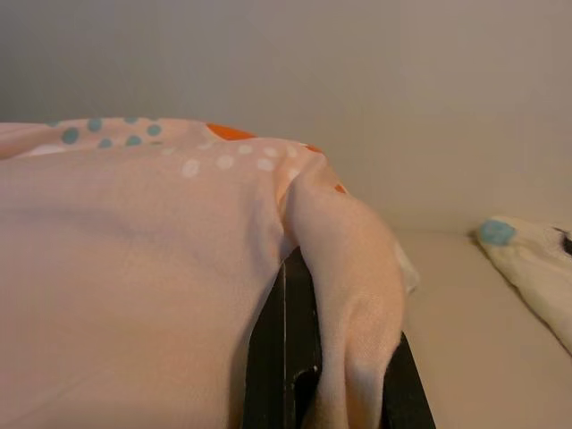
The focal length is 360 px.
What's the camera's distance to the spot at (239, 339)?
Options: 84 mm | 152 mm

84 mm

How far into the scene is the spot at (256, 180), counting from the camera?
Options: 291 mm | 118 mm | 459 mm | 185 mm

118 mm

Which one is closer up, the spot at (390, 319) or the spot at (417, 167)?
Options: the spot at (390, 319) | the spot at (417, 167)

the spot at (390, 319)

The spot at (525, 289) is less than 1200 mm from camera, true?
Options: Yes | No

Yes

